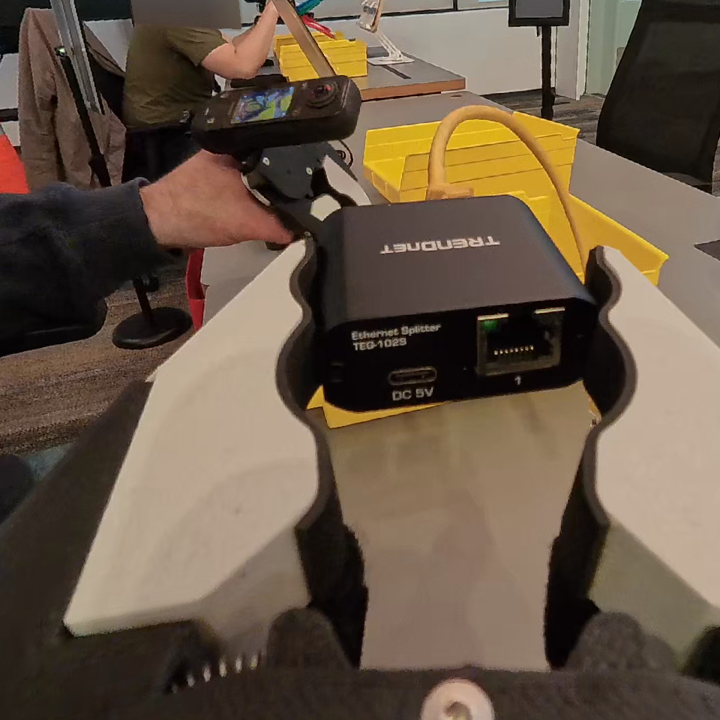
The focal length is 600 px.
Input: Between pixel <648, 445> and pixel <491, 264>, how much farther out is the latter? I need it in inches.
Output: 1.6
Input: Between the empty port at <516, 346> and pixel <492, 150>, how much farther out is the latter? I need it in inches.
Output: 28.2
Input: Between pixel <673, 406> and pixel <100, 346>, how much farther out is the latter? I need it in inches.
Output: 82.1
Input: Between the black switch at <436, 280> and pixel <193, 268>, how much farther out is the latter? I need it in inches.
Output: 80.3
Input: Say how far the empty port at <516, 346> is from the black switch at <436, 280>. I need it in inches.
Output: 0.8
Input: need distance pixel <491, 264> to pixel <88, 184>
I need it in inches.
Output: 96.8
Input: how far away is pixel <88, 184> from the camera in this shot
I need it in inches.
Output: 90.3
